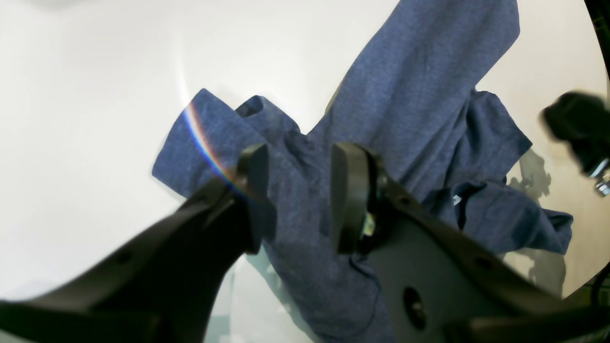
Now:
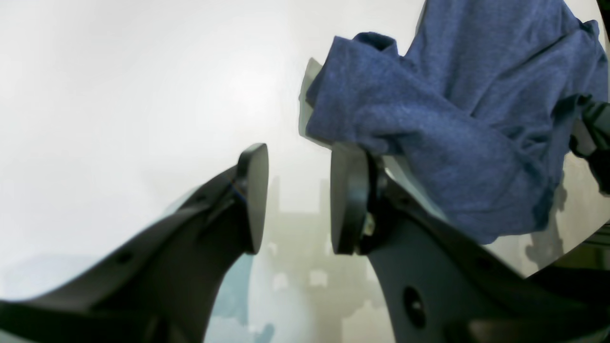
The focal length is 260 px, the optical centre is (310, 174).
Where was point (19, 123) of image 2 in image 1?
[95, 170]
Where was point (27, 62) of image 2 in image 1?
[107, 122]
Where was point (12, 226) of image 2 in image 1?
[77, 255]
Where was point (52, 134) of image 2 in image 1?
[119, 179]
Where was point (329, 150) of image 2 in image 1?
hidden
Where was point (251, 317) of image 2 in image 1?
out of view
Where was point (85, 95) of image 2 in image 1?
[147, 149]
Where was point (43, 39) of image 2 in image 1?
[121, 105]
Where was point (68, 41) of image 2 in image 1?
[139, 107]
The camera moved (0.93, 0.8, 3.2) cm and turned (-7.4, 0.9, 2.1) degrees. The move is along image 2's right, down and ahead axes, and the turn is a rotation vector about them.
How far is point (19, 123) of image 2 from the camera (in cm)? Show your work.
Same point in image 1: (95, 170)
Lens distortion: too large to triangulate
Estimated depth ~ 13.5 cm
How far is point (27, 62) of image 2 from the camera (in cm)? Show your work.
Same point in image 1: (107, 122)
Lens distortion: too large to triangulate
Estimated depth ~ 13.6 cm
